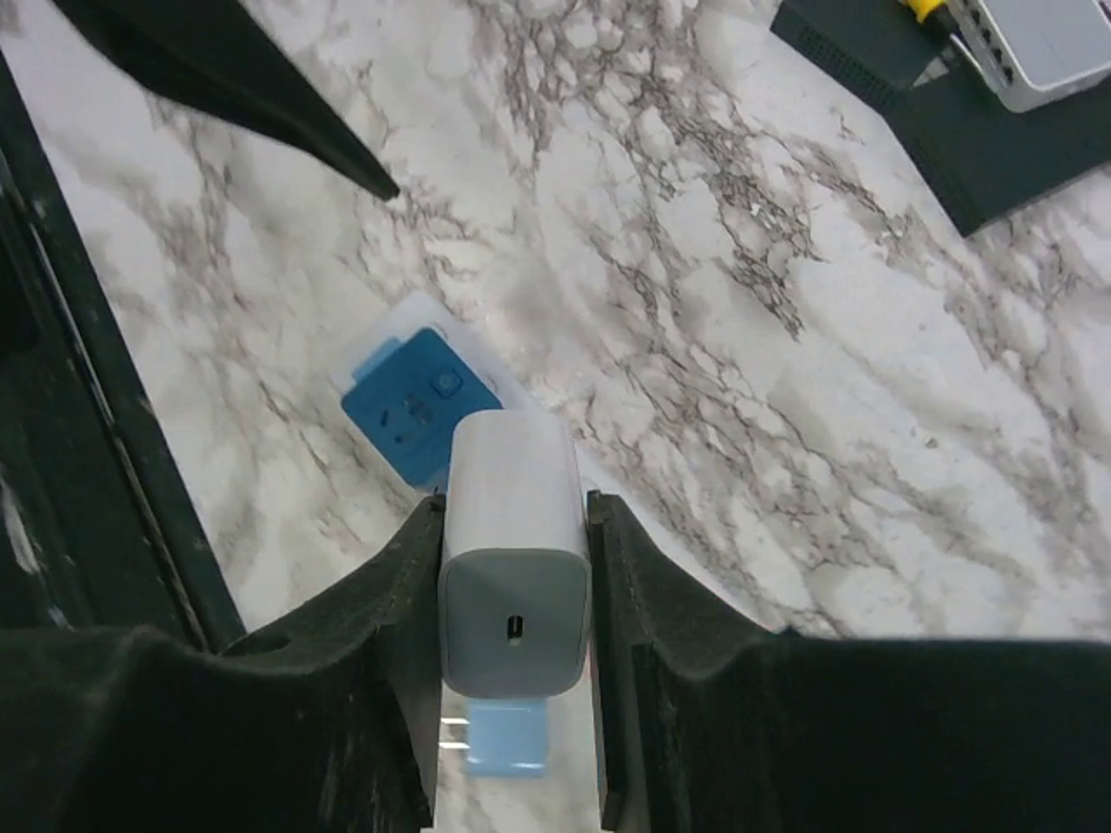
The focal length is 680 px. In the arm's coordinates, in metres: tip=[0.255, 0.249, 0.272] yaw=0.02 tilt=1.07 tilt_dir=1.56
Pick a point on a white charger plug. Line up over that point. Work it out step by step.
White charger plug: pixel (514, 573)
Spot straight below the gripper: (534, 510)
Error right in the image ≈ -0.003 m
Error up in the image ≈ -0.013 m
Image right, in the arm's axes = (cos(yaw), sin(yaw)) = (cos(0.02), sin(0.02)) = (1.000, 0.020)
Image up, in the arm's axes = (-sin(yaw), cos(yaw)) = (-0.020, 1.000)
Move = error right × image right + error up × image up = -0.003 × (1.000, 0.020) + (-0.013) × (-0.020, 1.000) = (-0.003, -0.013) m
Goal = tip + move = (0.255, 0.249) + (-0.003, -0.013) = (0.252, 0.236) m
Distance to move = √((-0.003)² + (-0.013)²) = 0.013 m
Lined up before the move (within 0.02 m)? 0.013 < 0.02, so yes
